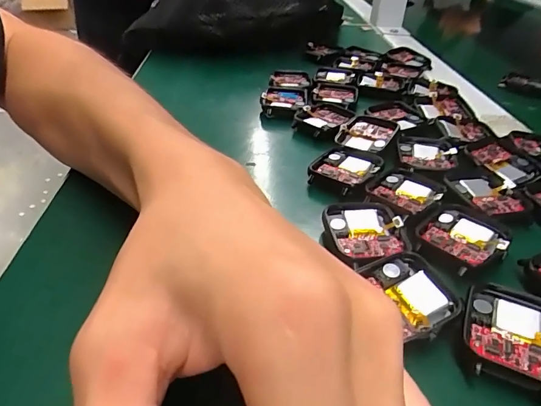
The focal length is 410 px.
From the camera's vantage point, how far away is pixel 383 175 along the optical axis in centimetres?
24.8

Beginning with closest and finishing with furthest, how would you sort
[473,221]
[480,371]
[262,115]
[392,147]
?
[480,371]
[473,221]
[392,147]
[262,115]

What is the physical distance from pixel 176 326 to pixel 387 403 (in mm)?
54

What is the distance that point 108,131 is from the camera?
197 mm

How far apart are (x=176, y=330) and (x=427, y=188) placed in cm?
18.1

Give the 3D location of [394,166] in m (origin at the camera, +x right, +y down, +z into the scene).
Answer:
(0.077, -0.023, 0.256)

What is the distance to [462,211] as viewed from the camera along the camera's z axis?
220 mm

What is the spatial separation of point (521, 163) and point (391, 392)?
0.758ft

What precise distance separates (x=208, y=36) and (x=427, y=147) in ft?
0.896

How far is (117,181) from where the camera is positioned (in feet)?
0.651

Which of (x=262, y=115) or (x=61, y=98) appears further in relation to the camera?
(x=262, y=115)

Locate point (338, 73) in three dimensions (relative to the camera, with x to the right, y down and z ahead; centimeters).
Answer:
(6.6, -12.5, 39.9)

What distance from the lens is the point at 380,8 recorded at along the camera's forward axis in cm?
58.1

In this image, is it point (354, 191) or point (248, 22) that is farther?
point (248, 22)

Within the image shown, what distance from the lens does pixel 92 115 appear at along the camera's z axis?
21.2cm

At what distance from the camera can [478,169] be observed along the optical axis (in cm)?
25.3

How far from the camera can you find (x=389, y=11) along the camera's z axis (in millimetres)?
583

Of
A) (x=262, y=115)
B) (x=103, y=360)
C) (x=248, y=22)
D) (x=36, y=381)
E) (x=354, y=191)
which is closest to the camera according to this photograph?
(x=103, y=360)

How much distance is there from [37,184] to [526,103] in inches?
66.98

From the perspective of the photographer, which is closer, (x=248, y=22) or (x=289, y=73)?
(x=289, y=73)

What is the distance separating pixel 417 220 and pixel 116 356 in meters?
0.162

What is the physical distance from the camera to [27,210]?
1.451 metres

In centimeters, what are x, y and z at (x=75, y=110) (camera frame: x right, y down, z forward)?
(-10.7, -5.1, 22.6)
